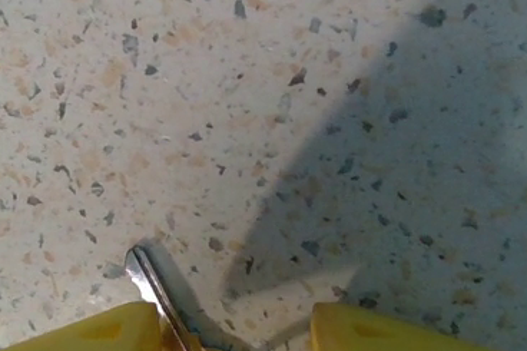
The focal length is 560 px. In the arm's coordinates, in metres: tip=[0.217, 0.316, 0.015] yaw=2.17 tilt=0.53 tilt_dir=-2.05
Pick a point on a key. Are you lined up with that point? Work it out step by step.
Key: at (172, 325)
Spot straight below the gripper: (241, 322)
Gap right in the image: about -0.012 m
Gap up in the image: about -0.002 m
Image right, in the arm's axes = (cos(yaw), sin(yaw)) = (cos(2.17), sin(2.17)) = (-0.564, 0.826)
Image up, in the arm's axes = (-sin(yaw), cos(yaw)) = (-0.826, -0.564)
Move = gap right * image right + gap up * image up = -0.012 * (-0.564, 0.826) + (-0.002) * (-0.826, -0.564) = (0.008, -0.009) m
Target = tip + move = (0.217, 0.316) + (0.008, -0.009) = (0.225, 0.307) m
Distance to move = sqrt(0.008^2 + (-0.009)^2) = 0.012 m
Lined up (within 0.02 m)? 0.012 < 0.02, so yes
